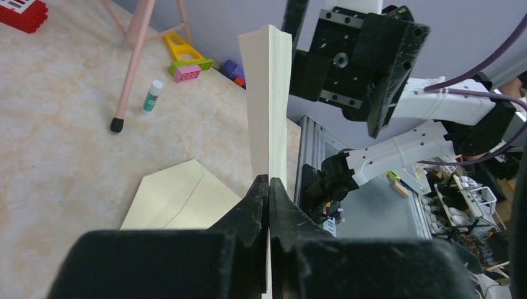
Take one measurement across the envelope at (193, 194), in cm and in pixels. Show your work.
Physical span ≈ 19.3 cm
Opposite edges: (136, 194), (236, 194)
Span in pixels = 236 - 136 = 100 px
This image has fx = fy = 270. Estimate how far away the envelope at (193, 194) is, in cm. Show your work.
Distance from the camera = focal length × physical span / span in pixels = 270 × 19.3 / 100 = 52.1 cm
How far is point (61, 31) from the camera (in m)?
0.536
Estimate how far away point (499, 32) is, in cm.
65.2
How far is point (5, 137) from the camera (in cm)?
38.3
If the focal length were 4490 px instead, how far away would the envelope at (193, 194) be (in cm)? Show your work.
Distance from the camera = focal length × physical span / span in pixels = 4490 × 19.3 / 100 = 866.6 cm
